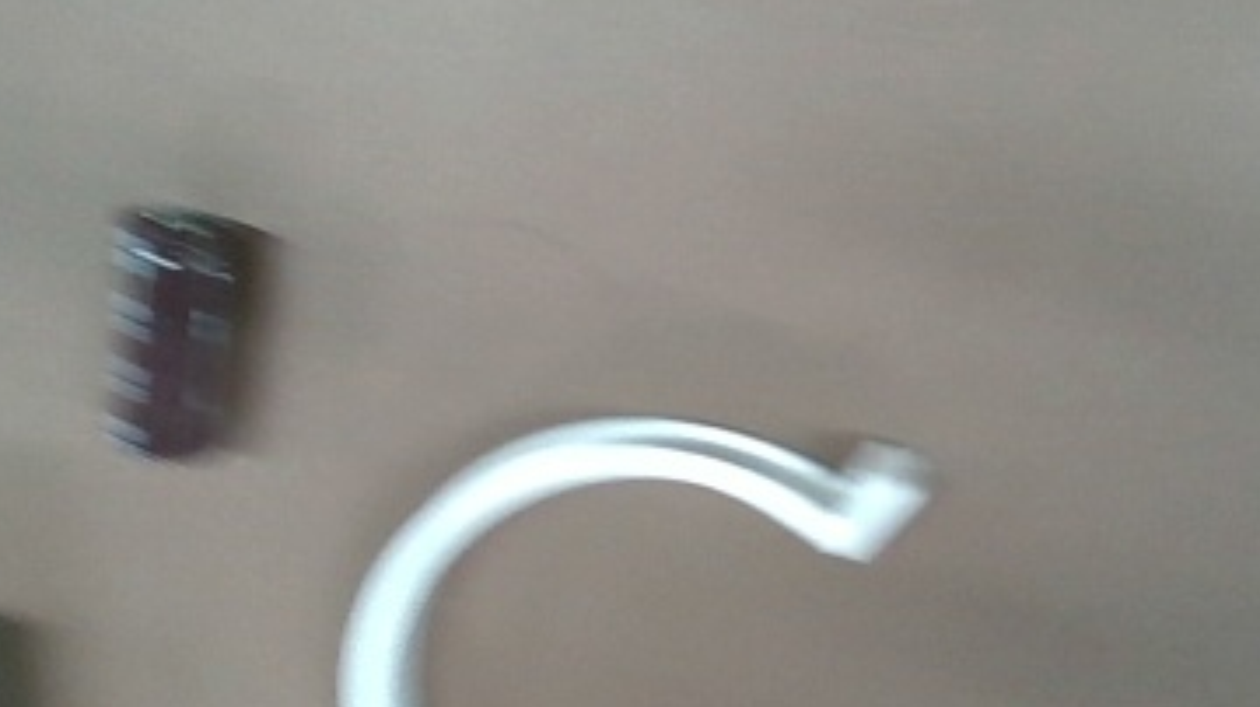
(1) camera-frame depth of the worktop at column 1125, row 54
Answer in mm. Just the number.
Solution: 324
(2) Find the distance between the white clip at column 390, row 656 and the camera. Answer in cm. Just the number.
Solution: 37.4
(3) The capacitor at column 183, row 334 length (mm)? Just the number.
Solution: 65
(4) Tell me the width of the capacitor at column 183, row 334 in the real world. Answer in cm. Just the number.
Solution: 3.9
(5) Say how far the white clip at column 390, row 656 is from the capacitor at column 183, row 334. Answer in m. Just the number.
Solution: 0.102
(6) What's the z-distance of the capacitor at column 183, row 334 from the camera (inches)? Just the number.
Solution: 13.7
